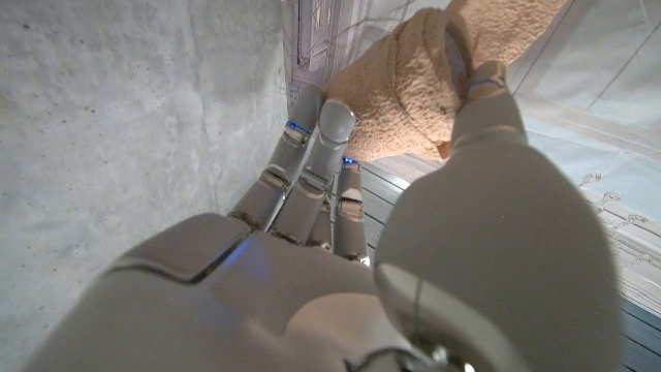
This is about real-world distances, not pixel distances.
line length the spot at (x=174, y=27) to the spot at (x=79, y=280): 56.5 centimetres
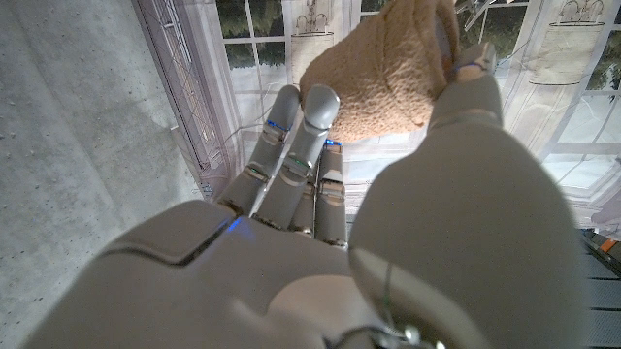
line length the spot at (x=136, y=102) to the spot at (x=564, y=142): 121.1 centimetres
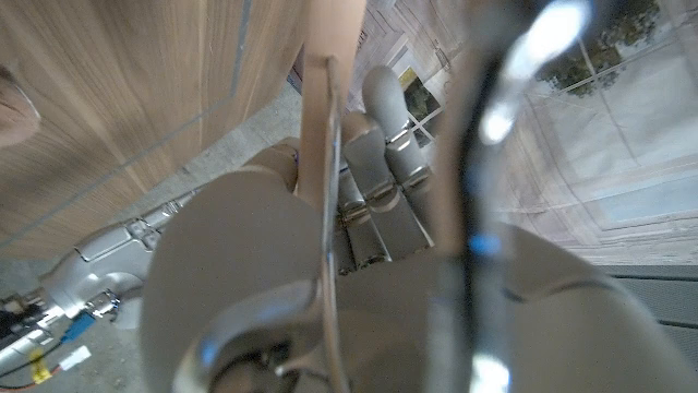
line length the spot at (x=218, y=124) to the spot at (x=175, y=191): 21.7 centimetres
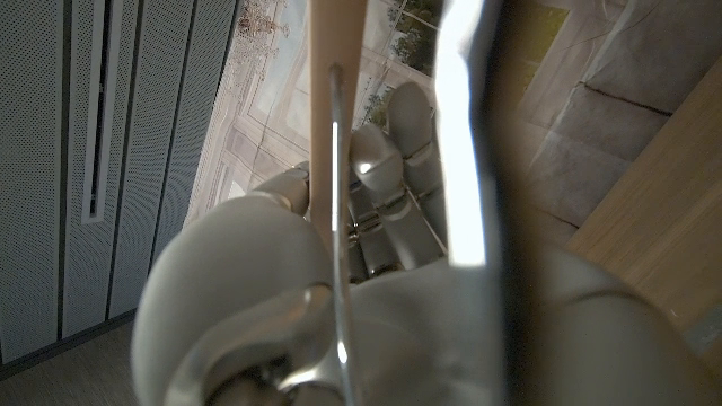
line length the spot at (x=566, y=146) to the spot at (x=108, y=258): 198.5 centimetres
